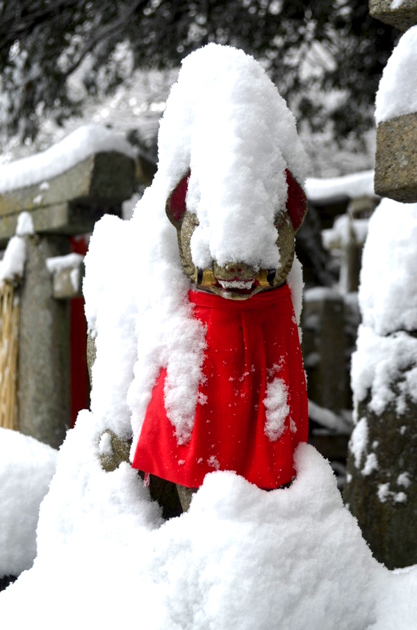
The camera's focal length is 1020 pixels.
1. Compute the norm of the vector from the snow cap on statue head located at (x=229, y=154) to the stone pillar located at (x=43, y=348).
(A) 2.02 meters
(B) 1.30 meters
(B)
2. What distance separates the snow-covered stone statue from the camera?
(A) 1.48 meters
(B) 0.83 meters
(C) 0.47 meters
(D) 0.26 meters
(A)
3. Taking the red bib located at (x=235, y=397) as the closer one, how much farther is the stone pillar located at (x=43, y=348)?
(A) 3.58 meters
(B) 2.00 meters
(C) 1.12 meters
(C)
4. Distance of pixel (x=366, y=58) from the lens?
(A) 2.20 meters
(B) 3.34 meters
(B)
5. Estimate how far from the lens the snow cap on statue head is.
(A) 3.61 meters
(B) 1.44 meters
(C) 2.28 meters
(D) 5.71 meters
(B)
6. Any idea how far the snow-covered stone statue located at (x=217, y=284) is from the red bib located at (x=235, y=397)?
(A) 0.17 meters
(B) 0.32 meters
(A)
